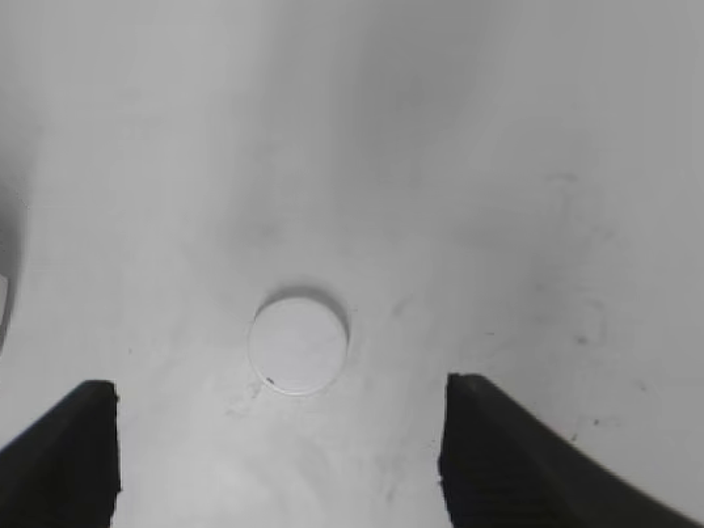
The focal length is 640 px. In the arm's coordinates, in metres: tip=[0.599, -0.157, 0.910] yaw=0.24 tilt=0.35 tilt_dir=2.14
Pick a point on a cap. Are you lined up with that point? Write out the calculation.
Cap: at (299, 346)
Where the gripper would land: (314, 322)
Gap right in the image ≈ -0.006 m
Gap up in the image ≈ -0.010 m
Image right, in the arm's axes = (cos(yaw), sin(yaw)) = (cos(0.24), sin(0.24)) = (0.971, 0.238)
Image up, in the arm's axes = (-sin(yaw), cos(yaw)) = (-0.238, 0.971)
Move = gap right × image right + gap up × image up = -0.006 × (0.971, 0.238) + (-0.010) × (-0.238, 0.971) = (-0.003, -0.011) m
Goal = tip + move = (0.599, -0.157) + (-0.003, -0.011) = (0.596, -0.168) m
Length of the move = √((-0.003)² + (-0.011)²) = 0.011 m
Lined up (within 0.02 m)? 0.011 < 0.02, so yes
